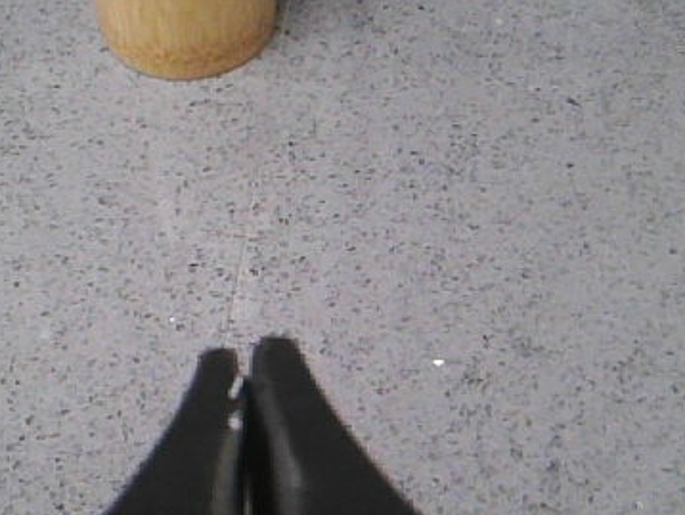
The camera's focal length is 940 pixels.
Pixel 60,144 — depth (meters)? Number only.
0.363
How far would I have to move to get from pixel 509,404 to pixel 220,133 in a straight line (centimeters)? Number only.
14.9
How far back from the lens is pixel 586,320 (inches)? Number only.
13.3
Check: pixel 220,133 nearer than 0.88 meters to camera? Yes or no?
yes
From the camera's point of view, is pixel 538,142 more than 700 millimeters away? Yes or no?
no
